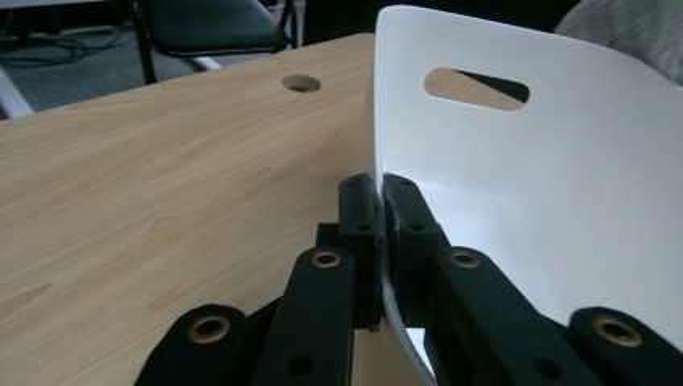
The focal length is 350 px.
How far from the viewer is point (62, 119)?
321mm

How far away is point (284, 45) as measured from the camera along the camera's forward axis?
1.023m

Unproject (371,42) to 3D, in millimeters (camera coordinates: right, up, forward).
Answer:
(50, 257, 592)

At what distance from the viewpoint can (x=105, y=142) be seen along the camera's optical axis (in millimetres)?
309

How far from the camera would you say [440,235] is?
76 millimetres

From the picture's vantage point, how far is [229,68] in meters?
0.445

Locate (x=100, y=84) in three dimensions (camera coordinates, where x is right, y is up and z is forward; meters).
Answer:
(-0.998, 0.453, 1.437)

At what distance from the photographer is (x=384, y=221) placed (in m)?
0.093

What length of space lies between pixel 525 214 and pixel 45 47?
205.8 centimetres

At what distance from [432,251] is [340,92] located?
396 millimetres

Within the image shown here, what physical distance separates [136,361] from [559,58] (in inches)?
13.19

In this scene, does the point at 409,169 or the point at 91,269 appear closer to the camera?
the point at 91,269

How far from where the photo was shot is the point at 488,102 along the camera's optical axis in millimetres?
494

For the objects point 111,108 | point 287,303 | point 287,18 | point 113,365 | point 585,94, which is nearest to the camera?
point 287,303

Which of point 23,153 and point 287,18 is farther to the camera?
point 287,18

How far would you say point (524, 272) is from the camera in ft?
0.865
